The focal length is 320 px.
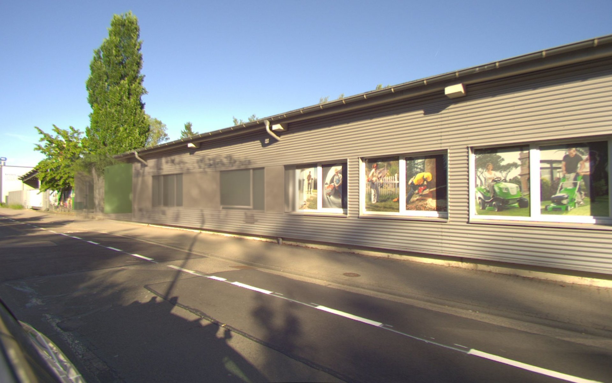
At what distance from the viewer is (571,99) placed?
209 inches

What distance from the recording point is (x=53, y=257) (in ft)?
27.5

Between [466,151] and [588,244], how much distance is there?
243 centimetres

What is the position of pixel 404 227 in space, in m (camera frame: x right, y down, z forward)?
(2.33, 0.80, 7.17)

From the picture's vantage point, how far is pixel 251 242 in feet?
35.9

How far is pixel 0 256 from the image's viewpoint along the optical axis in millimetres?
8493

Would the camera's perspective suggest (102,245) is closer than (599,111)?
No

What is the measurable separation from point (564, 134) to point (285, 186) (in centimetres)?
660

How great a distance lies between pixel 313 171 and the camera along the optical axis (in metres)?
9.17

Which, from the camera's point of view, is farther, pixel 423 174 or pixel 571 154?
pixel 423 174

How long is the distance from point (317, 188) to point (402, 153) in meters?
2.68

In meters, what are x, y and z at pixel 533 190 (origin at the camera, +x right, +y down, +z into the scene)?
(4.20, -0.01, 5.75)

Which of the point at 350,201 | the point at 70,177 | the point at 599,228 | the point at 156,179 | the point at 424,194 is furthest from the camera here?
the point at 70,177

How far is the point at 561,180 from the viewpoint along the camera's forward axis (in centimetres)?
553

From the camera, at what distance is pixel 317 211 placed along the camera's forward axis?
9025 mm

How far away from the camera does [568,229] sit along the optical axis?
5.28m

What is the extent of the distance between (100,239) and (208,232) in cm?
469

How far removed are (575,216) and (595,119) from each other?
157cm

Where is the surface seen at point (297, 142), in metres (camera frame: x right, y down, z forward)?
(-0.10, -1.38, 9.38)

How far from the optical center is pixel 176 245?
10923 millimetres

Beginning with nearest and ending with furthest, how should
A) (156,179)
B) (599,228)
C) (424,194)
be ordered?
(599,228)
(424,194)
(156,179)

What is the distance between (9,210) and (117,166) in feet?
146

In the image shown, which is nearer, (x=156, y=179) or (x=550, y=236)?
(x=550, y=236)
